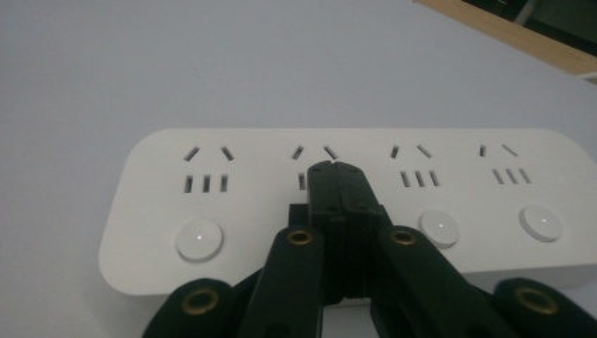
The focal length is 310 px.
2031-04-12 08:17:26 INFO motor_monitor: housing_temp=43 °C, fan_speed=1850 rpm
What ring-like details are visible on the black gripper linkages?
Round, brass-coloured rings
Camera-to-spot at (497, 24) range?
Around 12.6 in.
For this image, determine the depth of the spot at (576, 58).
Around 11.5 in.
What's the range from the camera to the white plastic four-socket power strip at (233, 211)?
Around 4.3 in.
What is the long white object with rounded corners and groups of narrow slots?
It is a power strip.
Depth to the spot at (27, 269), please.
Around 4.7 in.
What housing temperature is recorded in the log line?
The recorded housing temperature is 43 °C.
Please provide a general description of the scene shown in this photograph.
A black robotic gripper is positioned in front of a white power strip with four sockets and round buttons. The power strip rests on a plain, pale grey surface. A wood-coloured edge and a darker area are visible in the upper right corner.
